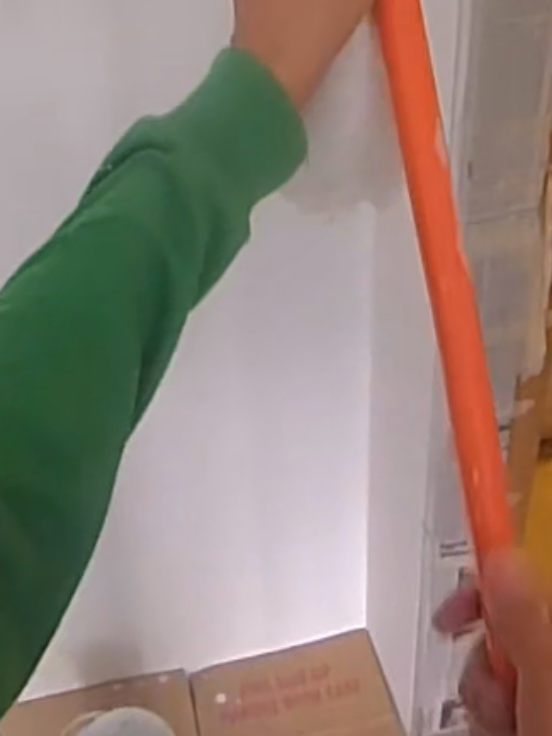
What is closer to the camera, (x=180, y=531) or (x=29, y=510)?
(x=29, y=510)

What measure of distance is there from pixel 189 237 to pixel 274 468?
3.964 feet

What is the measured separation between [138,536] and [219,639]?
0.27 m

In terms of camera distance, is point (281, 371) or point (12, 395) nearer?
point (12, 395)

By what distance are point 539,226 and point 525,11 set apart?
23.1cm

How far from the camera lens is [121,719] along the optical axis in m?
1.54

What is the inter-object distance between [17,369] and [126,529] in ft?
4.11

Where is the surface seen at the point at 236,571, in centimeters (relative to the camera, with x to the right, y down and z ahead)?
(-6.7, 33.9, 168.2)

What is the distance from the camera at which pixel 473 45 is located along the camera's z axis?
855mm

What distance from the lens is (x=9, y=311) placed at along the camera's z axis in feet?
1.30

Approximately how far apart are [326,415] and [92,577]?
1.584ft

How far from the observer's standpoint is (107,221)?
40.5 cm

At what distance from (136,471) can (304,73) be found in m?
1.20

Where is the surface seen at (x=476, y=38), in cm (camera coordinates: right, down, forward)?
(17.5, -28.7, 84.9)

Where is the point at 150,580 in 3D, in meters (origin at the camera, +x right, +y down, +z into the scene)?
(-0.211, 0.354, 1.674)

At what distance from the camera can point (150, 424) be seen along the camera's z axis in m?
1.51

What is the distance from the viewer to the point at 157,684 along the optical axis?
1.78 meters

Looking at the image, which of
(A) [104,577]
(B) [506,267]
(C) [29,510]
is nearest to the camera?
(C) [29,510]

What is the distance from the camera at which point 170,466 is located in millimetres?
1563

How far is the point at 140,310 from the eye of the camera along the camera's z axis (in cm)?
40.3

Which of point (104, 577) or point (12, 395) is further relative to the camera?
point (104, 577)

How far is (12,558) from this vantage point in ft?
1.24

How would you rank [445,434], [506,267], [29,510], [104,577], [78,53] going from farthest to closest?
1. [104,577]
2. [78,53]
3. [445,434]
4. [506,267]
5. [29,510]
